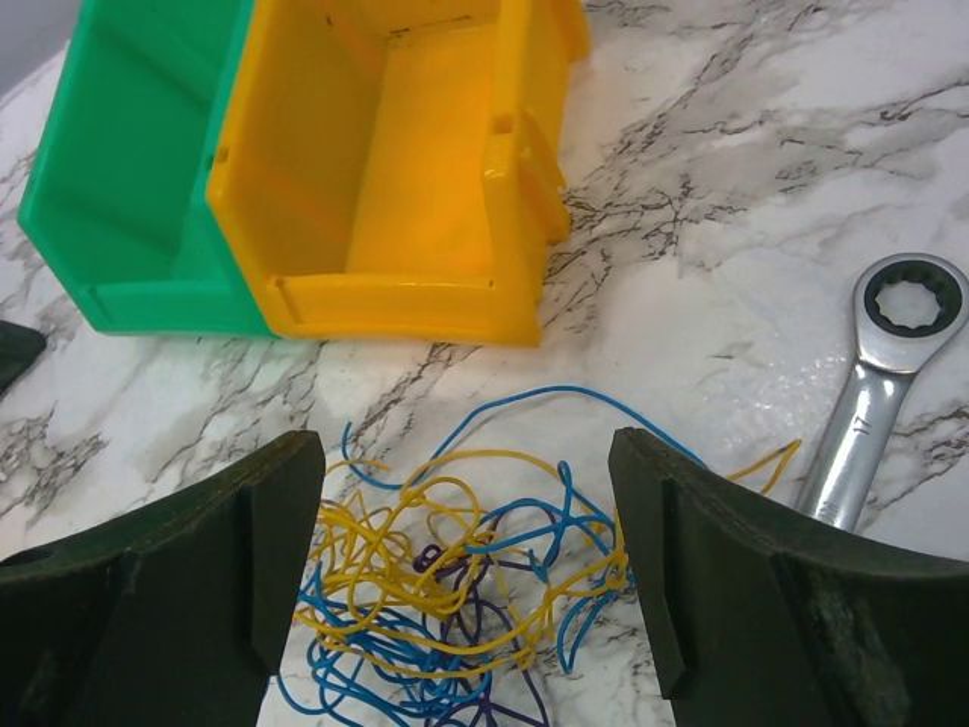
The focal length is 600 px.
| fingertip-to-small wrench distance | 0.142 metres |
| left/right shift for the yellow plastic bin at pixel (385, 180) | 0.043 metres left |
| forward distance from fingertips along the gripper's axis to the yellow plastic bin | 0.175 metres |
